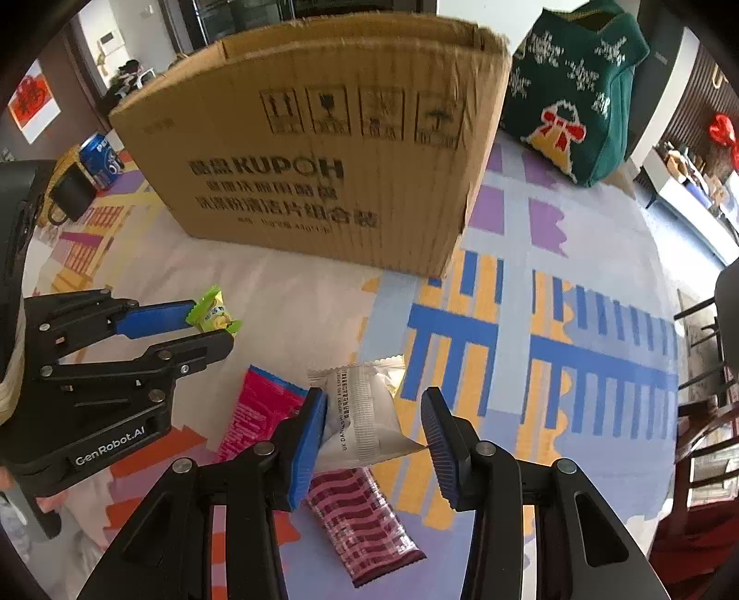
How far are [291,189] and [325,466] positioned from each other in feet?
0.442

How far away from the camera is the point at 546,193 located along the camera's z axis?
22.9 centimetres

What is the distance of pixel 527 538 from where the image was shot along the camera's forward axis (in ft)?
0.401

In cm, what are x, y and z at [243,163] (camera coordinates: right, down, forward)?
(-6.9, -8.2, 12.3)

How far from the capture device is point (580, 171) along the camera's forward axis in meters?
0.206

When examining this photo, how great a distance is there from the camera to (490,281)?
0.631 ft

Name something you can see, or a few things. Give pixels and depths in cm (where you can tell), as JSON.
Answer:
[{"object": "white snack packet", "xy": [365, 416], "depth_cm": 10.3}, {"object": "red packet", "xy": [259, 416], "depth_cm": 14.8}, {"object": "black mug", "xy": [72, 194]}, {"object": "green knitted bag", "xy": [572, 93]}, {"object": "blue can", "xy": [102, 157]}, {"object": "box", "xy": [324, 162], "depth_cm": 11.5}]

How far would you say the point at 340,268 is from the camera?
20.0cm

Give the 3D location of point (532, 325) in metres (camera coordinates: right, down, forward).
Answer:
(0.112, 0.005, 0.178)

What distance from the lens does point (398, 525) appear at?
130 mm

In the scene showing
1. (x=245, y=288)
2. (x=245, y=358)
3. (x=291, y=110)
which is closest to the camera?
(x=291, y=110)

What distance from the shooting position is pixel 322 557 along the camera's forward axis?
12.6cm

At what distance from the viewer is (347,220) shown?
0.501ft

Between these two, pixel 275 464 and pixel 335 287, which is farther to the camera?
pixel 335 287

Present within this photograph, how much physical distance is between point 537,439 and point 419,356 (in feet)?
0.320

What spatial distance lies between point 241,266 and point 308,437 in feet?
0.556

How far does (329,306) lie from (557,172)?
29.0 cm

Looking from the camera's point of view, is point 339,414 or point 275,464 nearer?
point 275,464
